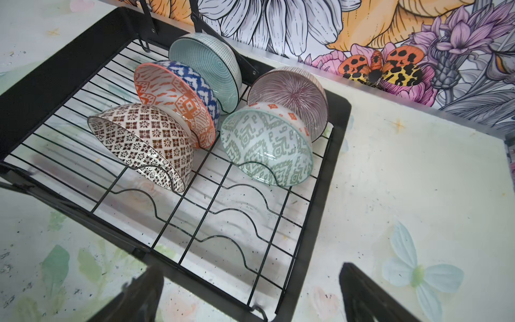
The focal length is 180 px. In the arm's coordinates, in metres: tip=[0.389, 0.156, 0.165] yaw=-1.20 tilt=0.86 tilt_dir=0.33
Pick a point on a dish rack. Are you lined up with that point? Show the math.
Dish rack: pixel (228, 236)
Where the gripper would land if it went straight down: (244, 261)
Error right in the image ≈ -0.022 m
Error up in the image ≈ 0.028 m
Image right, in the arm's axes = (cos(yaw), sin(yaw)) = (cos(-1.20), sin(-1.20)) = (0.362, -0.932)
Image up, in the arm's axes = (-sin(yaw), cos(yaw)) = (0.932, 0.362)
Move = error right × image right + error up × image up = -0.022 × (0.362, -0.932) + 0.028 × (0.932, 0.362) = (0.018, 0.031) m
Goal = tip + move = (0.389, 0.156) + (0.018, 0.031) = (0.407, 0.187) m
Length of the move = √(0.018² + 0.031²) = 0.036 m
Lined up (within 0.02 m)? 0.036 ≥ 0.02, so no
